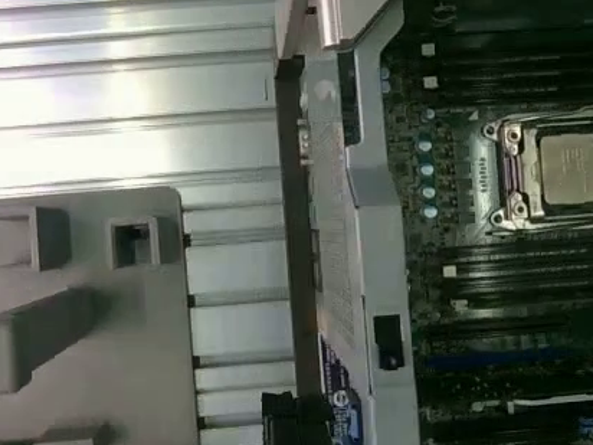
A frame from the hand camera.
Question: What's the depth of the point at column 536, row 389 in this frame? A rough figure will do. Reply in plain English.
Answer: The image puts the point at column 536, row 389 at a depth of 0.31 metres.

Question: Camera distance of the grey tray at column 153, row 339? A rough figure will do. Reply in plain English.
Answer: The depth at the grey tray at column 153, row 339 is 0.36 metres.

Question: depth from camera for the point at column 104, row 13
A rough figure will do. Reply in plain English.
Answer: The point at column 104, row 13 is at a depth of 0.36 metres.

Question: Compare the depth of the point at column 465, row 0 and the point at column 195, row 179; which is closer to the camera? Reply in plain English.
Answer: Checking the point at column 465, row 0 against the point at column 195, row 179, the one with less depth is the point at column 465, row 0.

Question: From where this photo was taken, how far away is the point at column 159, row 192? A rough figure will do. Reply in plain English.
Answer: The distance between the lens and the point at column 159, row 192 is 0.36 metres.

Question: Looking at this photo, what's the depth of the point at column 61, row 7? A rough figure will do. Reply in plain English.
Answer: The depth of the point at column 61, row 7 is 0.36 metres.

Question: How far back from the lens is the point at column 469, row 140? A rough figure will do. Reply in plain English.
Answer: Judging by eye, the point at column 469, row 140 is 0.37 metres from the camera.

